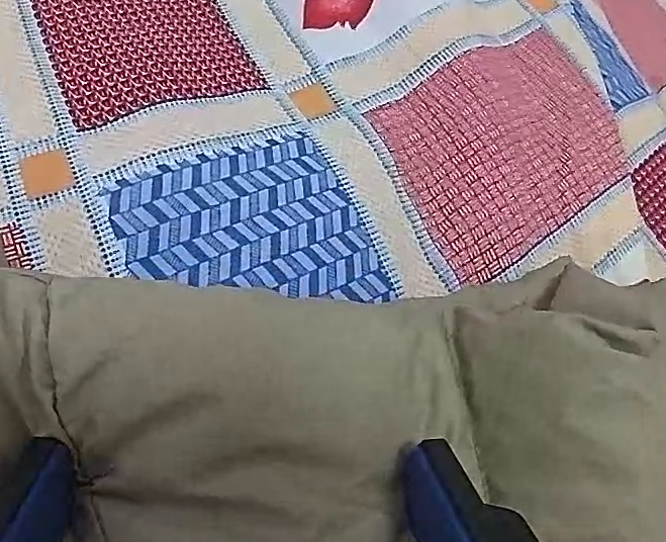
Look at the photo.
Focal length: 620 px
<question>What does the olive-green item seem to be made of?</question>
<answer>It seems to be made of soft, padded fabric.</answer>
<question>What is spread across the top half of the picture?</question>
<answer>a patchwork-patterned bed cover</answer>
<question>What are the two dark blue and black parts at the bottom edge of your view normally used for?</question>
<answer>gripping objects</answer>
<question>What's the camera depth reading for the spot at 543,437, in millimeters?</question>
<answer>136</answer>
